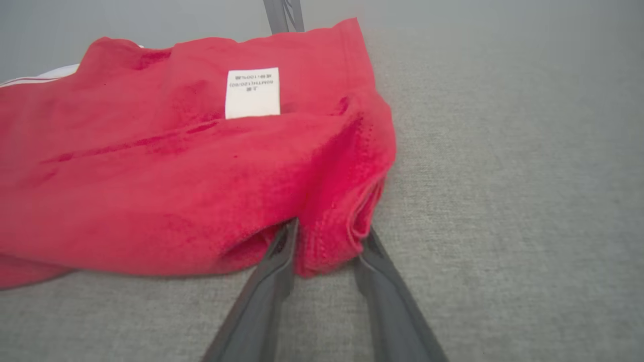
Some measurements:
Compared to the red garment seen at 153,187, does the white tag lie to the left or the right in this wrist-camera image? right
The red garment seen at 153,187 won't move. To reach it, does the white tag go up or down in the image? down
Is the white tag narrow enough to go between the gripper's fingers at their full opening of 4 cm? yes
